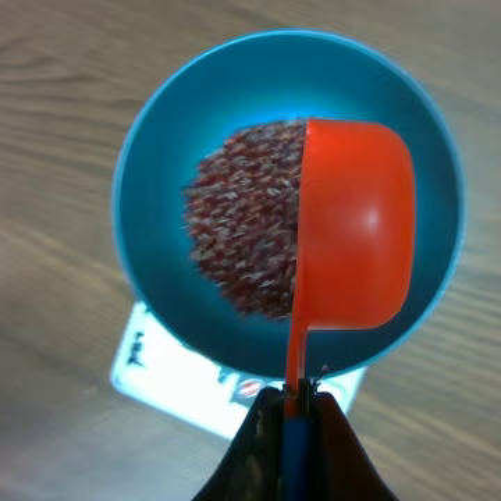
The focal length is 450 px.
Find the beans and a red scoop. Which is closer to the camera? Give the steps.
Beans: at (237, 221), depth ≈ 26.4 cm
Red scoop: at (352, 228), depth ≈ 10.5 cm
Comparison: 10.5 < 26.4
Closer: red scoop
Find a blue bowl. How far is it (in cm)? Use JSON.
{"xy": [139, 209], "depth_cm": 23.2}
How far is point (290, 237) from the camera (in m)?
0.261
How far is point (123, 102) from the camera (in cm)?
32.4
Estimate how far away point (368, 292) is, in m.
0.108
